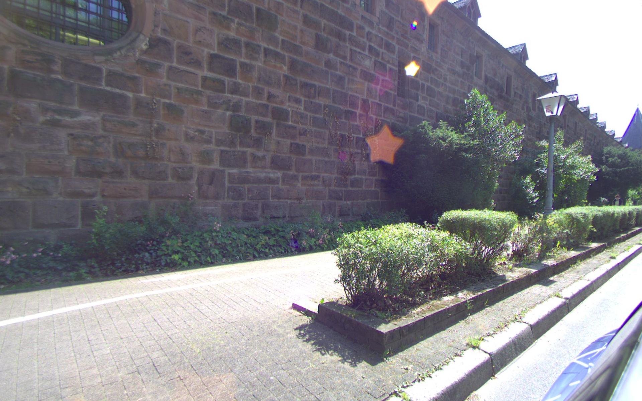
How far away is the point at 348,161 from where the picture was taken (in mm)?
10194

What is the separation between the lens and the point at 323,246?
7.54 metres

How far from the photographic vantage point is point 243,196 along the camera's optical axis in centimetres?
785

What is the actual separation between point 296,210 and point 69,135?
510cm

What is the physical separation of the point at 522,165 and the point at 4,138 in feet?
76.1

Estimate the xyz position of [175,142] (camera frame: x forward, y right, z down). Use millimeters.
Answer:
(6825, -2907, -1079)

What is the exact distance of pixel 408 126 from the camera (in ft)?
37.0

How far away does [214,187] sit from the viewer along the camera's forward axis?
7.38 metres

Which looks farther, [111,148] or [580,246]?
[580,246]

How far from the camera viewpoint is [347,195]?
1027 centimetres

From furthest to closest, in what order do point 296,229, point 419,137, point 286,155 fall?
point 419,137, point 286,155, point 296,229

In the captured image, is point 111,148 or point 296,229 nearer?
point 111,148

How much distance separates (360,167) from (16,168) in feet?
26.9

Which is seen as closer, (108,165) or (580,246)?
(108,165)

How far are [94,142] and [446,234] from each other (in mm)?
6003

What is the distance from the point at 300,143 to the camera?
353 inches

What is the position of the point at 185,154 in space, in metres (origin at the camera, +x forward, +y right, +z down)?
(6.91, -2.74, -0.85)

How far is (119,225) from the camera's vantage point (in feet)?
17.3

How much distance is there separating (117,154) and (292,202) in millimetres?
4186

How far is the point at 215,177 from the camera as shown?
738 centimetres

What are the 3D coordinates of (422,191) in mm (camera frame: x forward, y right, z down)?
(10889, 3474, -166)

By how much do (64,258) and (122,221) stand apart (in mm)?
1041

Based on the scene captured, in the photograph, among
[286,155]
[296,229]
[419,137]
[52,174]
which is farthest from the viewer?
[419,137]
